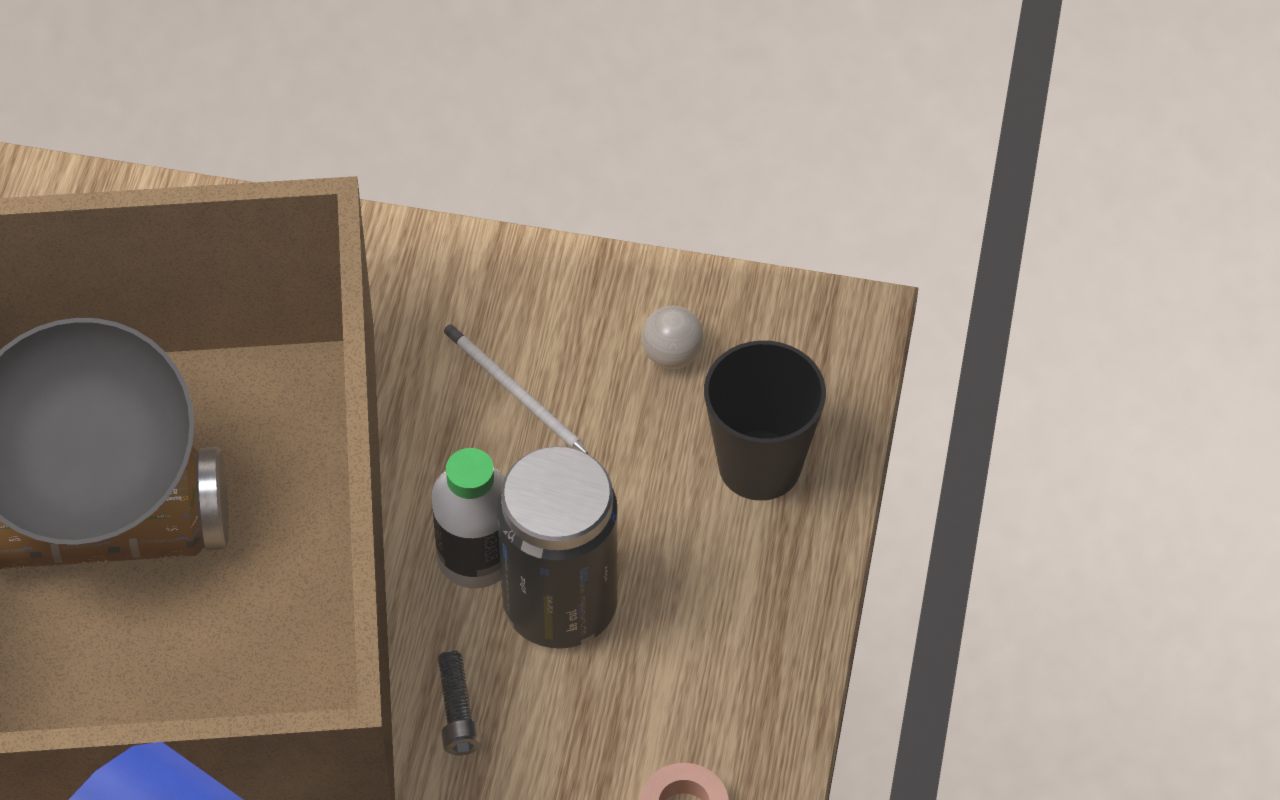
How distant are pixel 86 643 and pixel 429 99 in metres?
1.448

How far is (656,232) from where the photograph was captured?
3.415m

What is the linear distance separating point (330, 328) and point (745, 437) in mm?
316

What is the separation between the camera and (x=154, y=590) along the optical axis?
2168 millimetres

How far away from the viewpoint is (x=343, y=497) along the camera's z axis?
2.208m

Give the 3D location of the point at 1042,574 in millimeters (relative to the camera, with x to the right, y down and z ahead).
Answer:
(387, 168, 3195)

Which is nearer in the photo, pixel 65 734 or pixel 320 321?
pixel 65 734

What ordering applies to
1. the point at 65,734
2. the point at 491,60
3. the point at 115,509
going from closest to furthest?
the point at 65,734, the point at 115,509, the point at 491,60

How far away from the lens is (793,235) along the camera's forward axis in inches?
134.40

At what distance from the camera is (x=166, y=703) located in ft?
6.964

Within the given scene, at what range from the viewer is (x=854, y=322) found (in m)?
2.291

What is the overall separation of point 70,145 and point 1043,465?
1.064m

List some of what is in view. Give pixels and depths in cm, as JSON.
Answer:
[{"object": "ball", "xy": [672, 337], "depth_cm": 223.6}, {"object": "cup", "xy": [763, 416], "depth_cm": 222.6}]

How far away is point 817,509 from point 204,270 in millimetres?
435

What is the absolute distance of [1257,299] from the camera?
11.068ft

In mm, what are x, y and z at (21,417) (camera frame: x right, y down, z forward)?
(-396, 11, 2131)

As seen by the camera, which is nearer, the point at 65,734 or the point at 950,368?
the point at 65,734

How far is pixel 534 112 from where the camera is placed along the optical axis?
3499 millimetres
